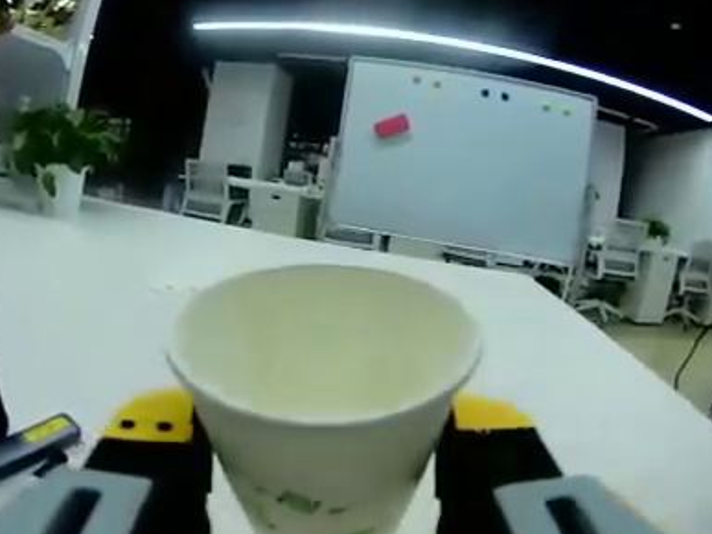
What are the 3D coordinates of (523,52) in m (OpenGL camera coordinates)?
(1.856, 2.206, -3.415)

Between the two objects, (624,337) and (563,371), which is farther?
(624,337)

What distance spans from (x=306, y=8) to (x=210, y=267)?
3707 millimetres

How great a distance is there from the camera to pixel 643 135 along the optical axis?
4.828m

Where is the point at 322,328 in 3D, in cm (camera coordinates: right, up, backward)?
(-0.9, -1.8, -10.9)

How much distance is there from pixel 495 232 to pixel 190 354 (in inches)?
49.33

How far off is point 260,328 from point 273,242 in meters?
0.936

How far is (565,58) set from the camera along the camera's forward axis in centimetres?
341.5

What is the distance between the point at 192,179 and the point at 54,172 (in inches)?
107.39

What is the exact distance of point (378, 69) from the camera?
1.188 m

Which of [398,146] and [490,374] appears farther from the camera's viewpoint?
[398,146]

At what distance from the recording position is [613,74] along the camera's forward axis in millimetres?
3438

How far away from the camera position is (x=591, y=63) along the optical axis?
11.046 ft

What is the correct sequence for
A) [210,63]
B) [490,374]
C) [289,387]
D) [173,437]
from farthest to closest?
[210,63]
[490,374]
[289,387]
[173,437]

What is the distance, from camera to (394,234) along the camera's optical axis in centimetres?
128.3

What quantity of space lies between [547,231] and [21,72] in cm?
203.9

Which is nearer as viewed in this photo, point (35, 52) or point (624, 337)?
point (35, 52)

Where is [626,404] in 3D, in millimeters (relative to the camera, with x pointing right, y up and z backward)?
(311, -171, -349)

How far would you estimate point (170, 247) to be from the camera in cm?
75.8

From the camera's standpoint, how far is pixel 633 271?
3053 mm

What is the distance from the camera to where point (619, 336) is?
2.815 metres

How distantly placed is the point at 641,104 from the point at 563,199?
194.62 inches

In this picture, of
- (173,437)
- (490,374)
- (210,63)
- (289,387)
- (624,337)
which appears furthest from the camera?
(210,63)
